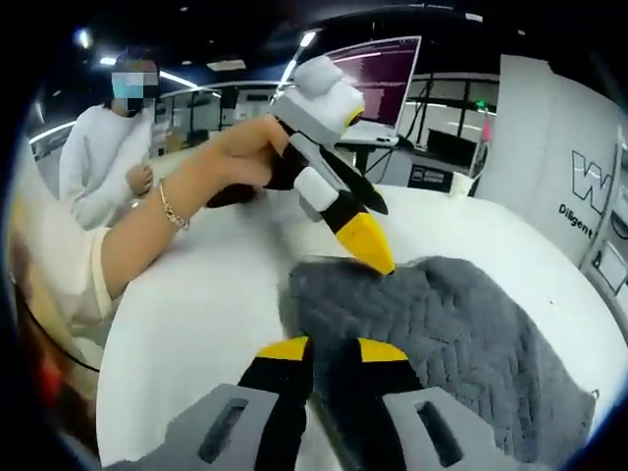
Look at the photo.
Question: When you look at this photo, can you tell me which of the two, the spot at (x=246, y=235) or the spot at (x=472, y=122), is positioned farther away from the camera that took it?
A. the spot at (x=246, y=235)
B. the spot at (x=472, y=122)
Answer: B

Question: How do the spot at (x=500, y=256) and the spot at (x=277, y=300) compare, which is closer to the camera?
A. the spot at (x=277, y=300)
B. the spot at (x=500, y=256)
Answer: A

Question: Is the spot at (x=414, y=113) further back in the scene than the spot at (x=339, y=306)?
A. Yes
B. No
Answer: A

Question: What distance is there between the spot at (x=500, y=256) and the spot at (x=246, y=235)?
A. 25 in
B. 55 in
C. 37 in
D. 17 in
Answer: D

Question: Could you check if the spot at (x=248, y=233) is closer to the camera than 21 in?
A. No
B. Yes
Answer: B

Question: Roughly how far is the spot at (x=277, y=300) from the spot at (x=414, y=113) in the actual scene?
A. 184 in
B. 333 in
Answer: A

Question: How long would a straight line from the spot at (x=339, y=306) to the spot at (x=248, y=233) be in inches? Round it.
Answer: 7 in

